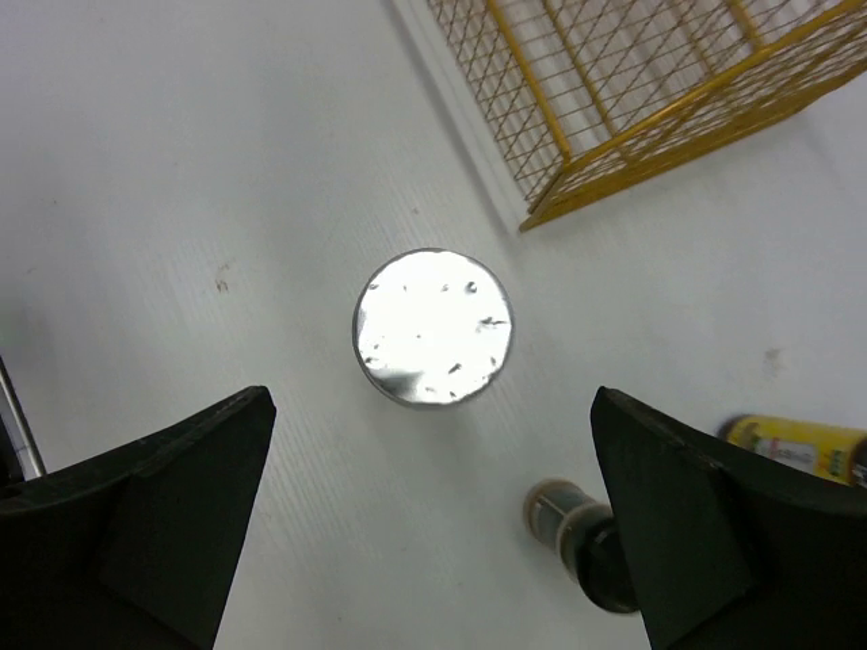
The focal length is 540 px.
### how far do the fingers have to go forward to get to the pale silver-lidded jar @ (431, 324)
It's 3.7 centimeters.

